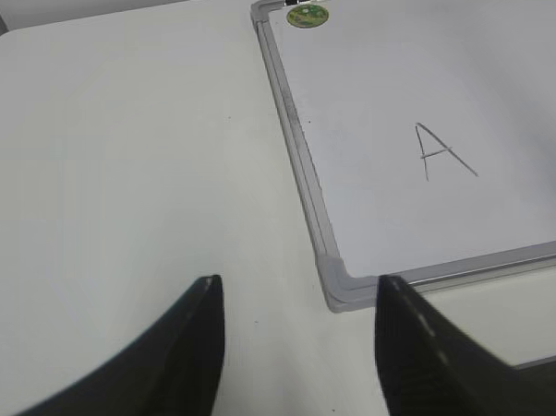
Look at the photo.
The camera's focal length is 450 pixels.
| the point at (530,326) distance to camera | 14 inches |
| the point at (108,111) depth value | 21 inches |
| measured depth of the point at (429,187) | 17 inches |
